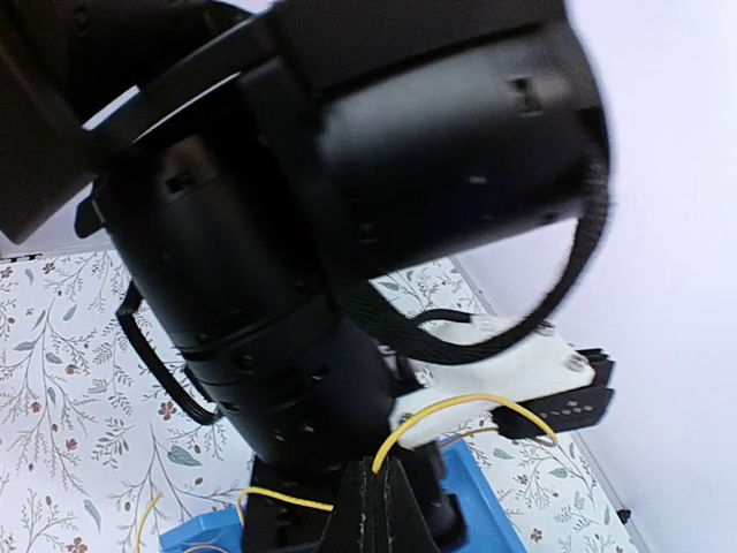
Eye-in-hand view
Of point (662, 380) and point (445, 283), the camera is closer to point (662, 380).
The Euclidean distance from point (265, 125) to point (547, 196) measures 2.0 inches.
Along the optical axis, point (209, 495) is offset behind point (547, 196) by 8.8 inches.
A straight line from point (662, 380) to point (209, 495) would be 20.0 inches long.
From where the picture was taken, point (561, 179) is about 2.5 inches away.
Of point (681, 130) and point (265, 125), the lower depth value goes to point (265, 125).
